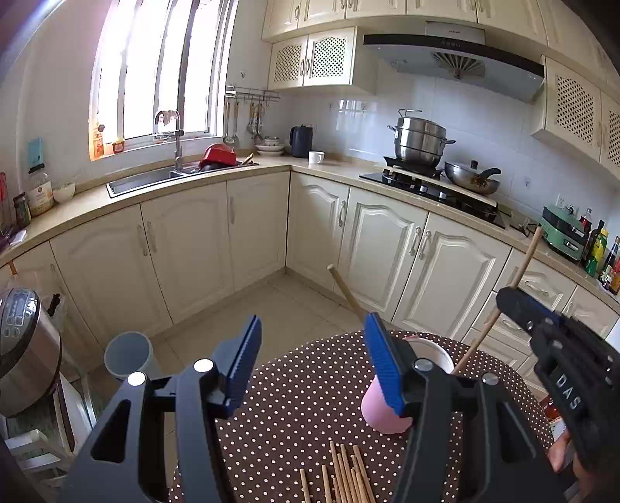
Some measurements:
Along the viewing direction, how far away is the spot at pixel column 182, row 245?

0.970 m

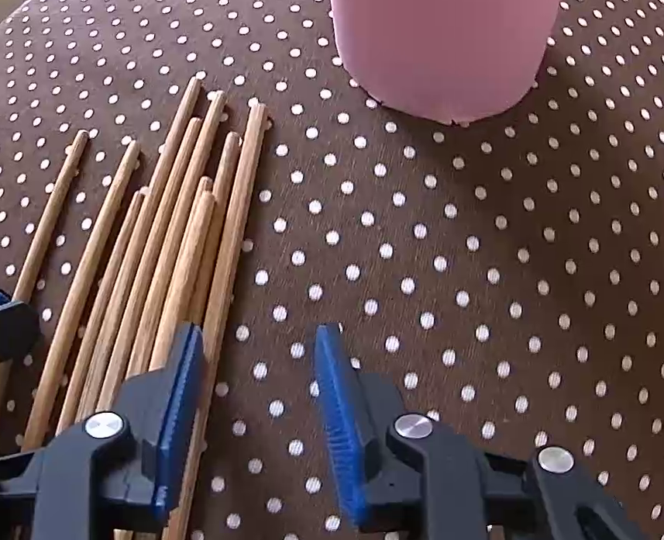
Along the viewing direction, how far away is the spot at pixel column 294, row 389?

0.117 m

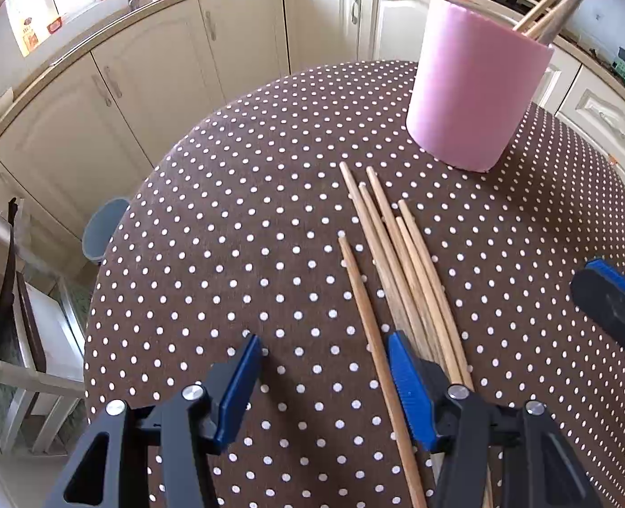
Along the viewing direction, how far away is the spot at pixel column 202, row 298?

0.135 m

